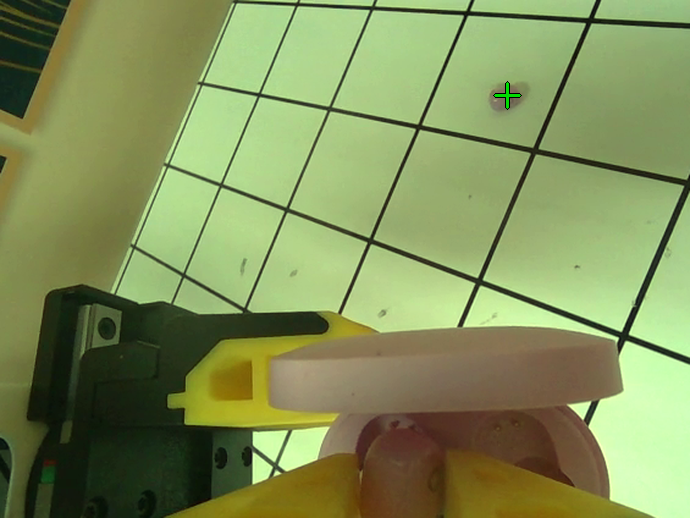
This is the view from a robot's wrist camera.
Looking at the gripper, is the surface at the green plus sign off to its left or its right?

Right.

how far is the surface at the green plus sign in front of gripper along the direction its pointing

About 309 millimeters.

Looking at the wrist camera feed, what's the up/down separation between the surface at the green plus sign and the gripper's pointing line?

Up: 48 millimeters.

